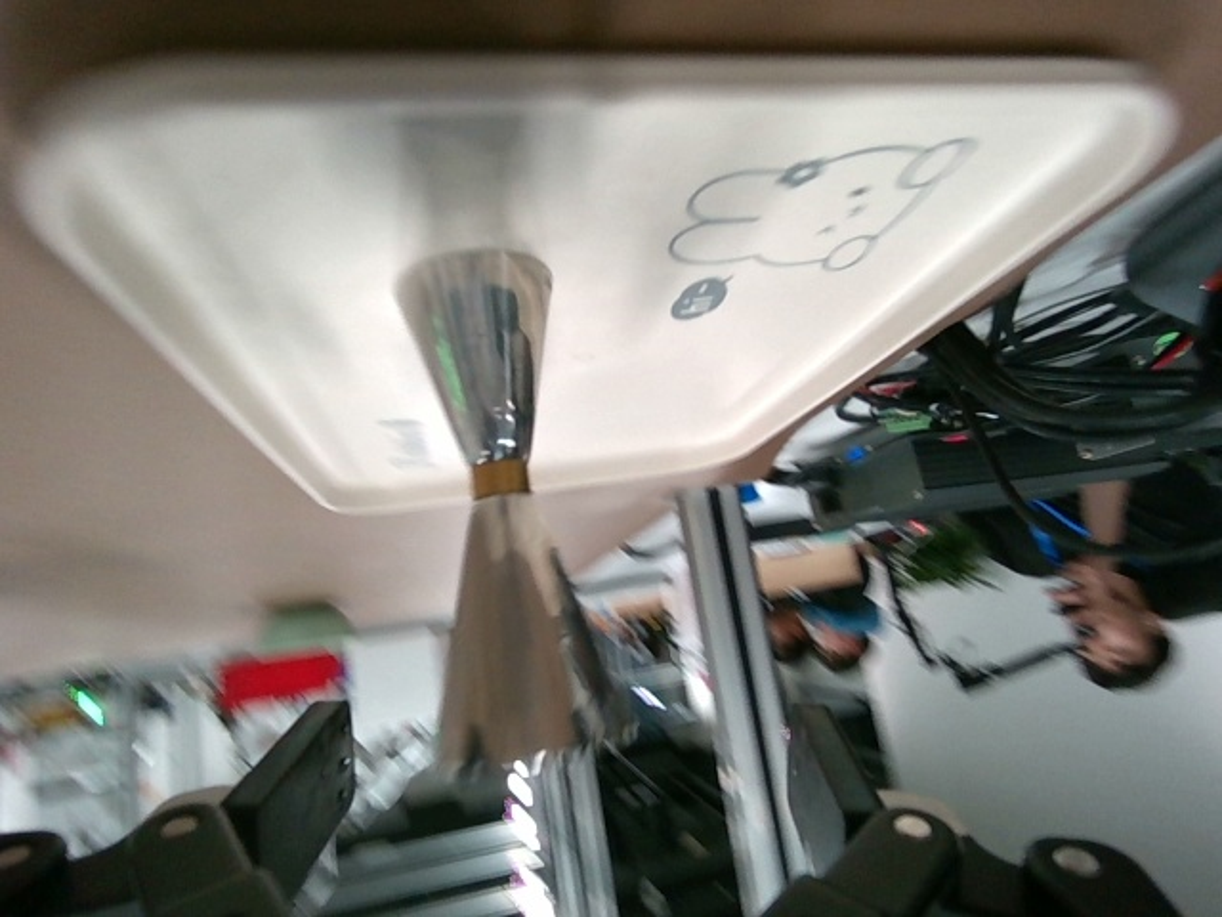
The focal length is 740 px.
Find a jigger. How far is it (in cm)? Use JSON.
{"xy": [527, 686], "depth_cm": 15.0}
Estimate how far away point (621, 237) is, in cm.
17.8
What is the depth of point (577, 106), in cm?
12.1
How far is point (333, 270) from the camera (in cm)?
17.0
